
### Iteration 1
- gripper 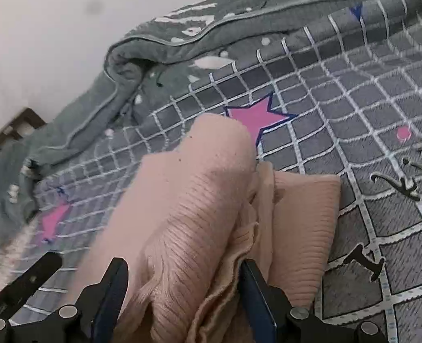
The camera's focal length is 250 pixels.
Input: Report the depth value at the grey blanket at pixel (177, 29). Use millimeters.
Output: 495

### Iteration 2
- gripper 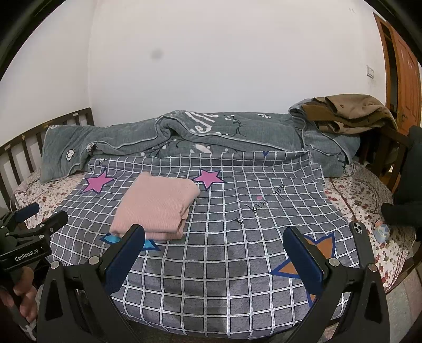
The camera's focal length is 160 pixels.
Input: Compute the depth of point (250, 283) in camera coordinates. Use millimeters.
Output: 255
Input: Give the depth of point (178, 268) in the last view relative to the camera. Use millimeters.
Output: 285
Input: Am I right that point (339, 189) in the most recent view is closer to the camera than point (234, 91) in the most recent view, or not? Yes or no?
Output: Yes.
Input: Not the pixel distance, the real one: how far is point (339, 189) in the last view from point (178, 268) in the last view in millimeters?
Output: 635
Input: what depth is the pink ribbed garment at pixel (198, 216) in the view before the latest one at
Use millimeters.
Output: 110
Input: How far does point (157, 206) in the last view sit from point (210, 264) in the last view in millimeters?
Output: 184
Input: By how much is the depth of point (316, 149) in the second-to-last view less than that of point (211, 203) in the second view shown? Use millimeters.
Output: 245
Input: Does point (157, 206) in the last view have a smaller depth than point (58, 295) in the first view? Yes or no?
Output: No.
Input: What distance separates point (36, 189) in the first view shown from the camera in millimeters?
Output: 559
